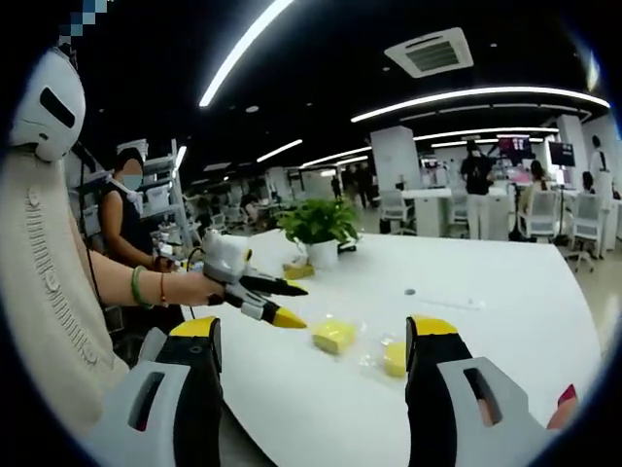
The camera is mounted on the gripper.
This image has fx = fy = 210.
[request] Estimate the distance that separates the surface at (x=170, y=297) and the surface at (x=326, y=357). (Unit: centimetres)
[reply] 34.9 cm.
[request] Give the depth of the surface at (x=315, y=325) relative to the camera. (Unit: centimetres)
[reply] 53.5 cm.
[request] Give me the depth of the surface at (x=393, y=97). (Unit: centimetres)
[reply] 305.4 cm.
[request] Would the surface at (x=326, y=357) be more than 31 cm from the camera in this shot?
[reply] Yes.
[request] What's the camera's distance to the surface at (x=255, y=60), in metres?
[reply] 1.754 m.
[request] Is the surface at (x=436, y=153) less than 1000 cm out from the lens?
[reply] Yes.
